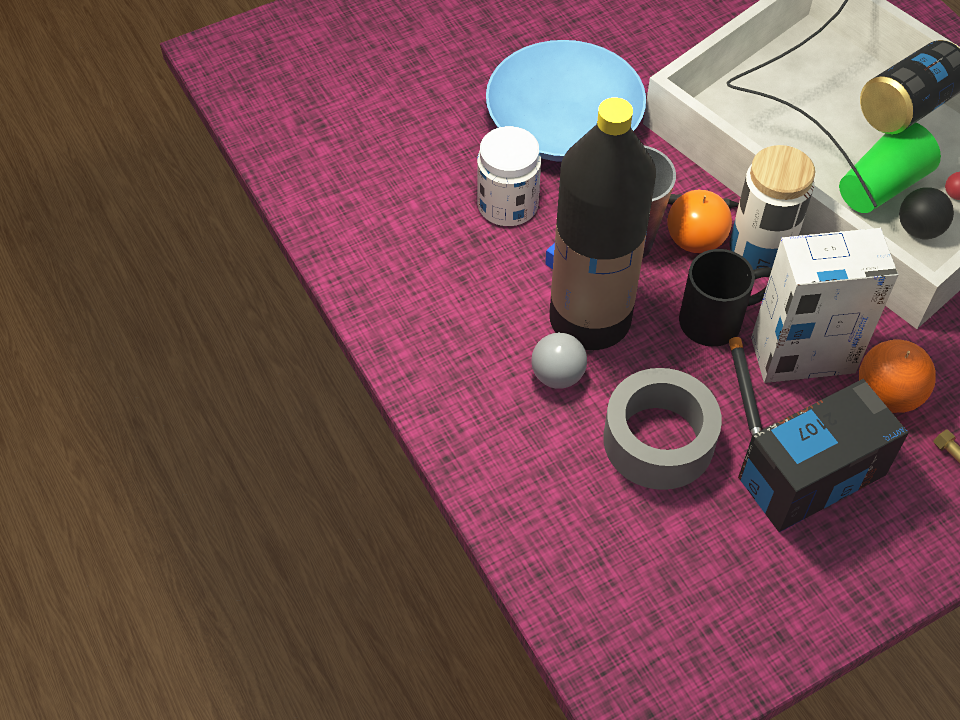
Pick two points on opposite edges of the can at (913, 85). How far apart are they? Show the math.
True size ≈ 6.4 cm
Edge pixels: (899, 62), (930, 112)
Size in pixels = √((930 - 899)² + (112 - 62)²) = 59 px
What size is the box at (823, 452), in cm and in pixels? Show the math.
True size ≈ 15.3 cm
Edge pixels: (749, 492), (893, 415)
Size in pixels = √((893 - 749)² + (492 - 415)²) = 163 px
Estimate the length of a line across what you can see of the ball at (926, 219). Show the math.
True size ≈ 5.5 cm
Edge pixels: (926, 187), (926, 238)
Size in pixels = 238 - 187 = 51 px
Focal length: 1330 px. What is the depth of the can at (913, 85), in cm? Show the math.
Distance = focal length × true size / size in pixels = 1330 × 6.4 / 59 = 144.3 cm
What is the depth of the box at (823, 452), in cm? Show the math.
Distance = focal length × true size / size in pixels = 1330 × 15.3 / 163 = 124.8 cm
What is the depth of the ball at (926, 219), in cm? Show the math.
Distance = focal length × true size / size in pixels = 1330 × 5.5 / 51 = 143.4 cm
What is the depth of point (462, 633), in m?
2.16
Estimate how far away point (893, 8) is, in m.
1.57
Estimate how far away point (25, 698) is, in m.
2.10
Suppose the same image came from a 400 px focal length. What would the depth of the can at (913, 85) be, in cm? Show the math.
Distance = focal length × true size / size in pixels = 400 × 6.4 / 59 = 43.4 cm
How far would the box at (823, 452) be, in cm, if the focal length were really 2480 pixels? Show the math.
Distance = focal length × true size / size in pixels = 2480 × 15.3 / 163 = 232.8 cm
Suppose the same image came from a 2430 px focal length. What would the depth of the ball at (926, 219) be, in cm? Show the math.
Distance = focal length × true size / size in pixels = 2430 × 5.5 / 51 = 262.1 cm
